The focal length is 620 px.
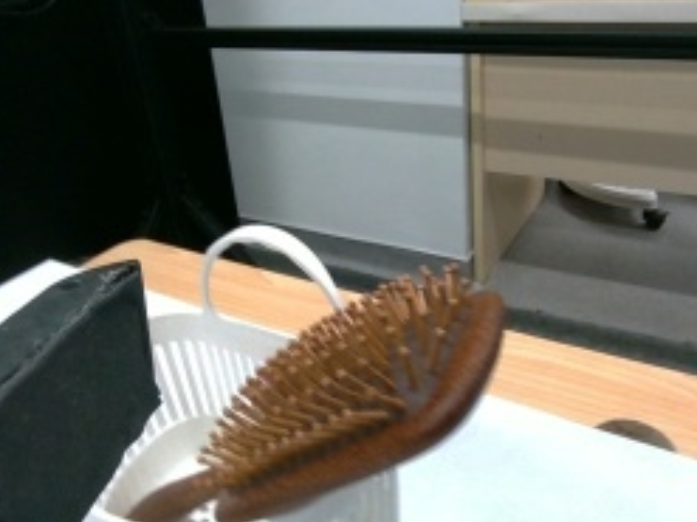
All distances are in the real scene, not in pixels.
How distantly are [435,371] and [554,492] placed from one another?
0.185 m

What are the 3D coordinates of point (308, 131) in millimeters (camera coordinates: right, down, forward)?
(-103, -345, 1625)

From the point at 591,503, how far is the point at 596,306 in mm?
1247

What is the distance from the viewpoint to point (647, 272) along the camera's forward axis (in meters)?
1.561

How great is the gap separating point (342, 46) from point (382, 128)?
1.308 ft

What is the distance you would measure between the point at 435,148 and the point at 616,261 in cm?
60.0

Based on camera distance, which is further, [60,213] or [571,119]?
[60,213]

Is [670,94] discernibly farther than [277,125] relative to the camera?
No

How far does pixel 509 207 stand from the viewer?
5.505 feet

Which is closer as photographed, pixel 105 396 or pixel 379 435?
pixel 105 396

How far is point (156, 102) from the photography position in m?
1.475

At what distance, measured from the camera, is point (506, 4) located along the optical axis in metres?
1.195

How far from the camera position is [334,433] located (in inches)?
7.48

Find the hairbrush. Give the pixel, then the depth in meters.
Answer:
[373,379], 0.190 meters

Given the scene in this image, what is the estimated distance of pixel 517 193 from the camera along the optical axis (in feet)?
5.636

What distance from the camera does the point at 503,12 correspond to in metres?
1.208

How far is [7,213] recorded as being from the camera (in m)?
1.421

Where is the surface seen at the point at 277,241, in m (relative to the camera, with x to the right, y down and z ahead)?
(-0.031, -0.009, 0.271)
